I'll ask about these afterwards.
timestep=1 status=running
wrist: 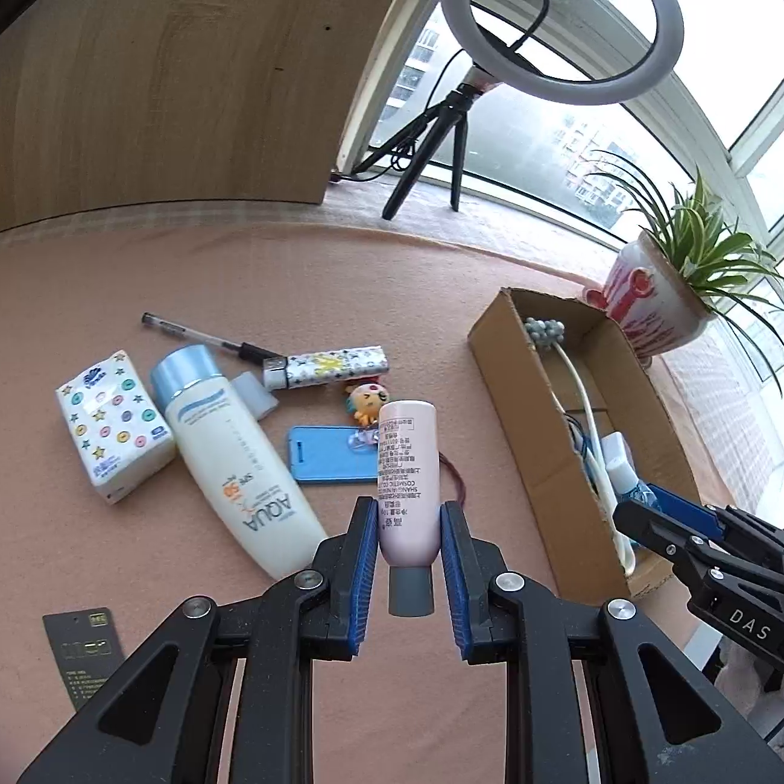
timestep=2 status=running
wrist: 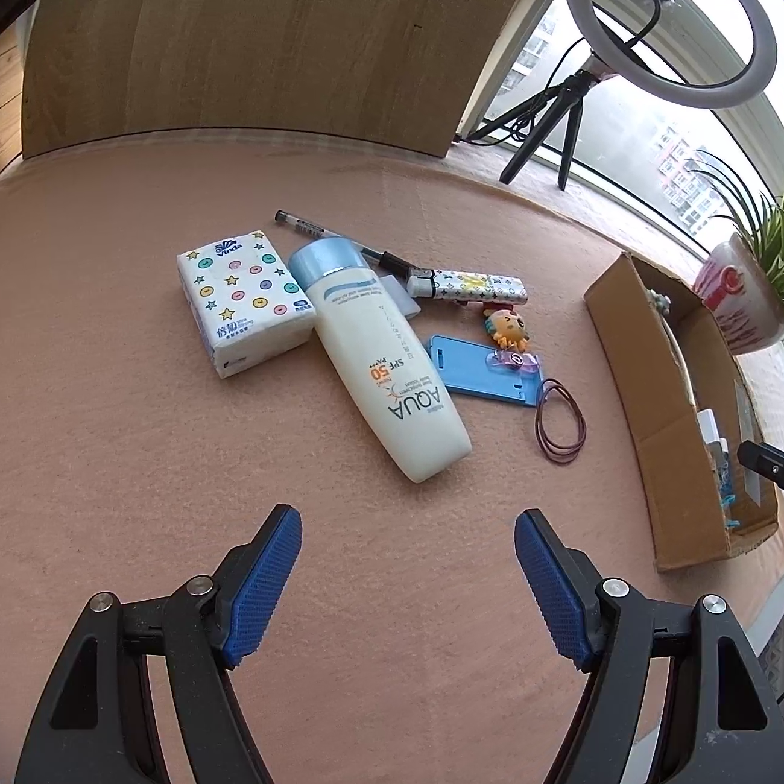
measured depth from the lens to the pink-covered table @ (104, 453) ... 0.131 m.
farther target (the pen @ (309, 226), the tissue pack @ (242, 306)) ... The pen.
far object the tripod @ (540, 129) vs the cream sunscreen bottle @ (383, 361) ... The tripod.
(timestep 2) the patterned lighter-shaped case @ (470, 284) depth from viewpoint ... 0.224 m.
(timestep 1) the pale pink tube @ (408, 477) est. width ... 0.018 m.
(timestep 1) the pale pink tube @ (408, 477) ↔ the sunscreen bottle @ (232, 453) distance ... 0.109 m.
